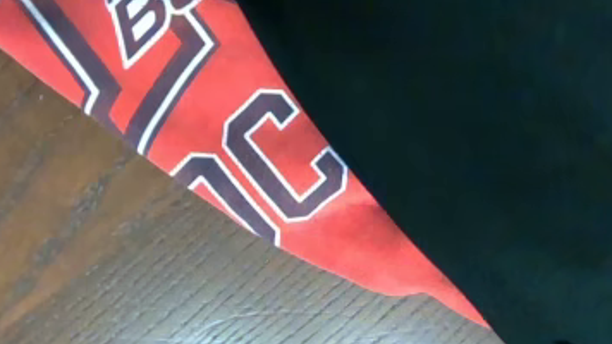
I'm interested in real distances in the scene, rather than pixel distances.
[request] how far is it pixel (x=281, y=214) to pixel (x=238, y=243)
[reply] 23 millimetres
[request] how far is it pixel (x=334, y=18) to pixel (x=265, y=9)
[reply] 25 millimetres
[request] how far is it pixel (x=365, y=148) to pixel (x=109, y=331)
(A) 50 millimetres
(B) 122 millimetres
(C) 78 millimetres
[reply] B
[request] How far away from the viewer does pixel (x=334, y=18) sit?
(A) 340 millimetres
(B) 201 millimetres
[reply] B
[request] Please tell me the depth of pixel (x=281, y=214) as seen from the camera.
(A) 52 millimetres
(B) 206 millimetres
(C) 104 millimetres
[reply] B
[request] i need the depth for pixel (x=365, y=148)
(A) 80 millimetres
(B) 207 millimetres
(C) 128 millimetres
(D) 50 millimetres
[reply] B
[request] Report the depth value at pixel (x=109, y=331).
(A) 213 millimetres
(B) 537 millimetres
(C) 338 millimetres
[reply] A
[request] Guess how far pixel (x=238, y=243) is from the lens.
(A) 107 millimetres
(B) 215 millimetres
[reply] B
